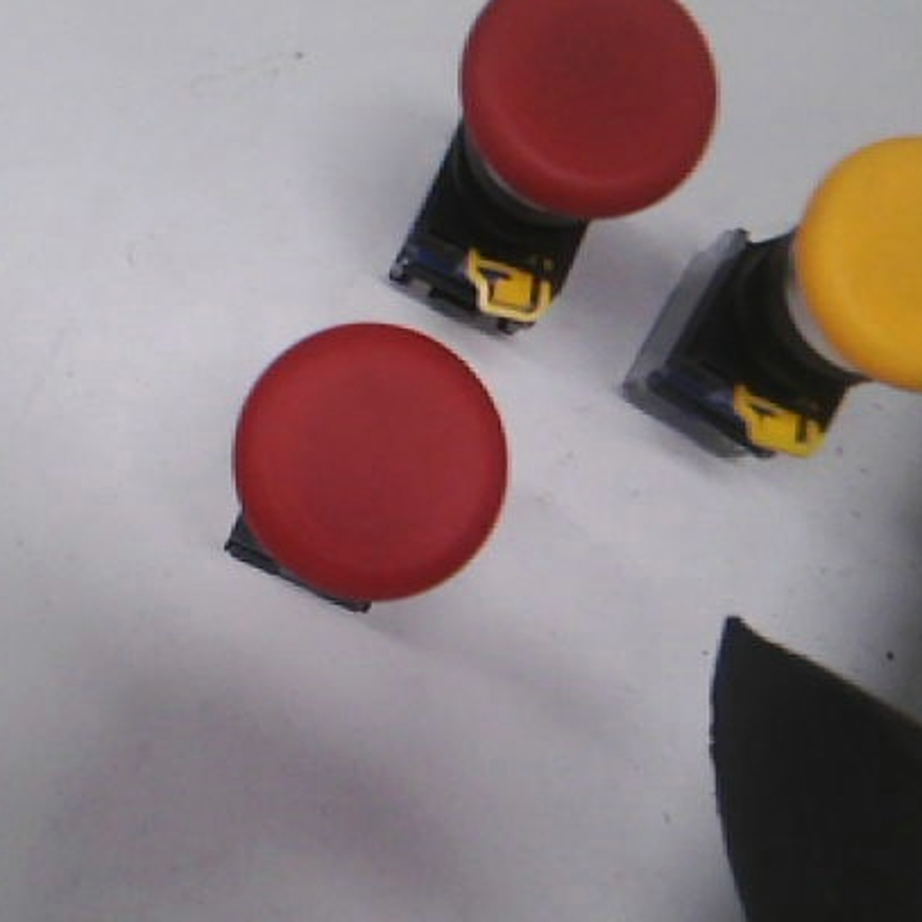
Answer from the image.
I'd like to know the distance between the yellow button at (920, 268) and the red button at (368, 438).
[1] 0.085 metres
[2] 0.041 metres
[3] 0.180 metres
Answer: [1] 0.085 metres
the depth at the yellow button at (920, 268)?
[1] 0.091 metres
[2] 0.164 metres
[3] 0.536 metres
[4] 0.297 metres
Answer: [2] 0.164 metres
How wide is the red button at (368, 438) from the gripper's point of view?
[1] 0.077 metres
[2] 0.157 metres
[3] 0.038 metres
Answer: [3] 0.038 metres
